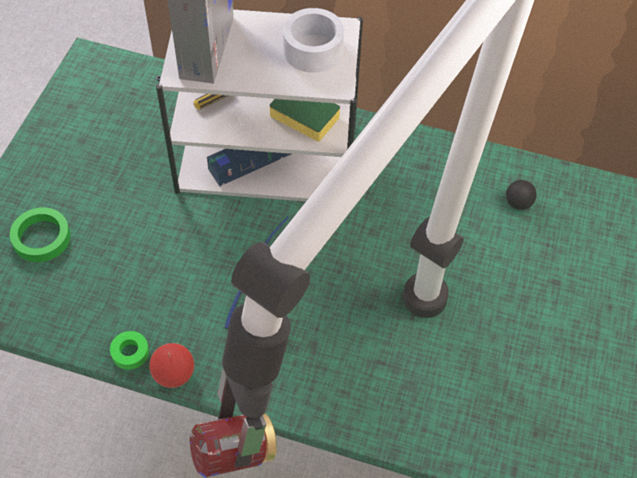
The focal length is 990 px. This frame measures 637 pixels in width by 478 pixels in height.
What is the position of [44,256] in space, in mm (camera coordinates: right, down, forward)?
(-489, 31, 1767)

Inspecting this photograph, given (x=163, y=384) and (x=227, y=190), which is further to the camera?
(x=227, y=190)

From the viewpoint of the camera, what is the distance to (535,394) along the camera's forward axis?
165.2 cm

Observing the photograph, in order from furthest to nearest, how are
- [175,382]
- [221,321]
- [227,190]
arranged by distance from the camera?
[227,190] > [221,321] > [175,382]

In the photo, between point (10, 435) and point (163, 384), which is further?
point (10, 435)

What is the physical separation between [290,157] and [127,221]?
334mm

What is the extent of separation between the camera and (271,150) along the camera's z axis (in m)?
1.74

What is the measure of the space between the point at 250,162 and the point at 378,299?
361 millimetres

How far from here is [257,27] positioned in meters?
1.70

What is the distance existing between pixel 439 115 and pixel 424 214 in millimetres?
628

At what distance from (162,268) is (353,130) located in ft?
1.40

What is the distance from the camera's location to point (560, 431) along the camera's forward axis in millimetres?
1616

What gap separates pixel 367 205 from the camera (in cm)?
186.1

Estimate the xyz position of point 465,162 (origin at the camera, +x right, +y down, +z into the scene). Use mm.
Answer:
(212, -111, 1427)

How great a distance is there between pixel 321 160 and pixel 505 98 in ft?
2.00

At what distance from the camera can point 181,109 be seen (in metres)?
1.78

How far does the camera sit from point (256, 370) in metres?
1.14

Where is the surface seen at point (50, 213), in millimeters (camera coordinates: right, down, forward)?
(-491, -46, 1809)

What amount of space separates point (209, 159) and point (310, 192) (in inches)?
7.89

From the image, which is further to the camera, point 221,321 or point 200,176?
point 200,176

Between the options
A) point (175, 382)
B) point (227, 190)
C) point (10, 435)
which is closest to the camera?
point (175, 382)

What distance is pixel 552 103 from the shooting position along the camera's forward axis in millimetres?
2265

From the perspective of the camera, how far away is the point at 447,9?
7.000ft
